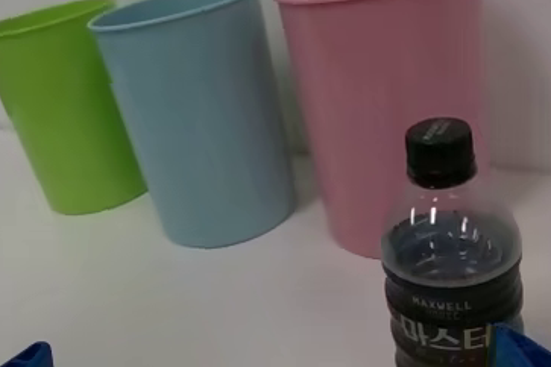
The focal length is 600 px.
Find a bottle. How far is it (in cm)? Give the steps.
Location: (451, 290)
Edges: (384, 289), (521, 284)
Size in the image = √((521 − 384)² + (289 − 284)²) = 137 px
Physical size ≈ 6.5 cm
Depth = focal length × physical size / size in the image = 600 × 6.5 / 137 = 28.5 cm
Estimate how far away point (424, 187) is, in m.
0.28
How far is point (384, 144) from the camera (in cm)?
45.2
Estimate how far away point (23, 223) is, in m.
0.72
